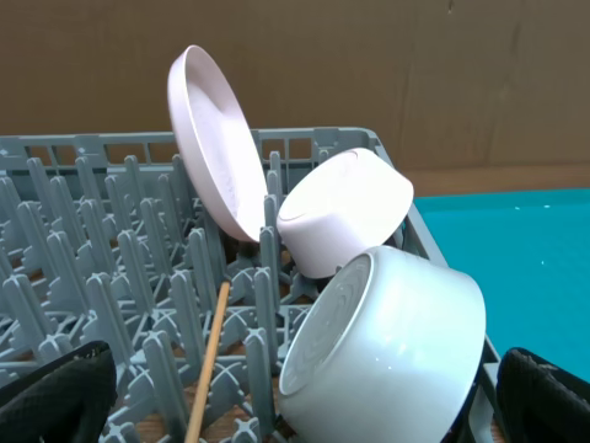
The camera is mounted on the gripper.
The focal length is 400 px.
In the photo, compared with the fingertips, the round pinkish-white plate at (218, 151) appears higher.
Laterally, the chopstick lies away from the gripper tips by 3 inches left.
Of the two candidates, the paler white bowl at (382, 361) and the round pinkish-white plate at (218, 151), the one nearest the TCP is the paler white bowl.
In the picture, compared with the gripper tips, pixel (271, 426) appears lower.
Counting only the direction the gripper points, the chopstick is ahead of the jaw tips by 4 inches.
